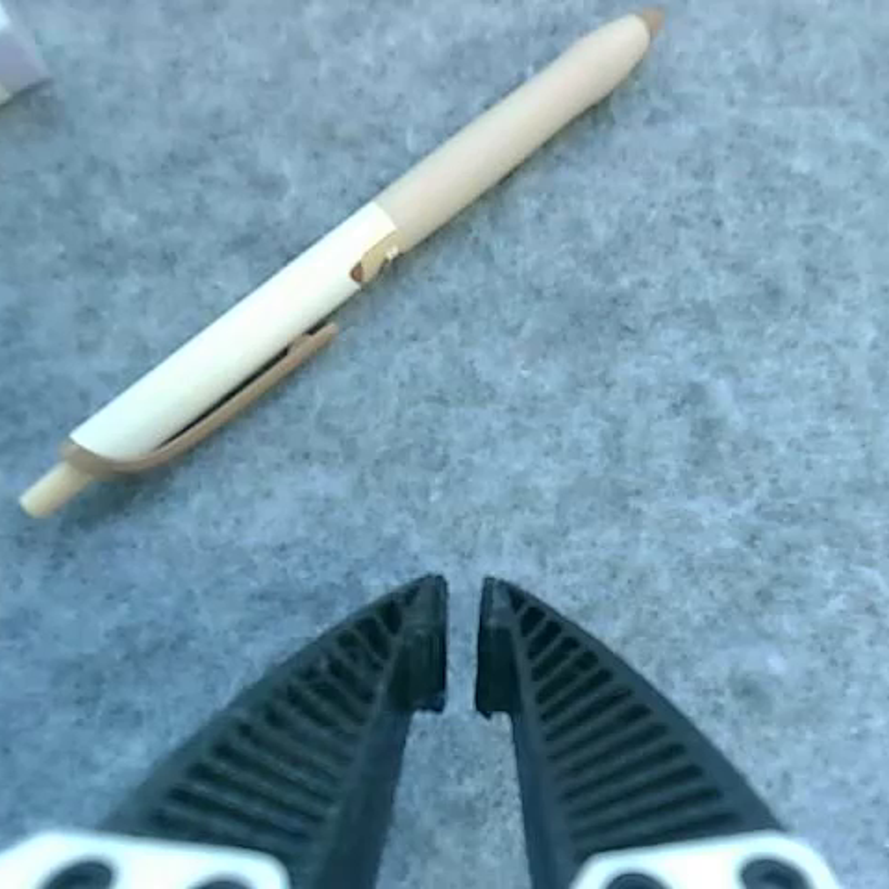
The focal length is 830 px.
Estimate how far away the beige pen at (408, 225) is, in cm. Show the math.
Real span ≈ 14.2 cm
Edge pixels: (33, 516), (657, 33)
Span in the image = √((657 − 33)² + (516 − 33)²) = 789 px
Depth = focal length × real span / span in the image = 830 × 14.2 / 789 = 14.9 cm
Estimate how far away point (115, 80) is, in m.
0.16
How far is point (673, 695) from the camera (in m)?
0.14
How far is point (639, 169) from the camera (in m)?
0.16
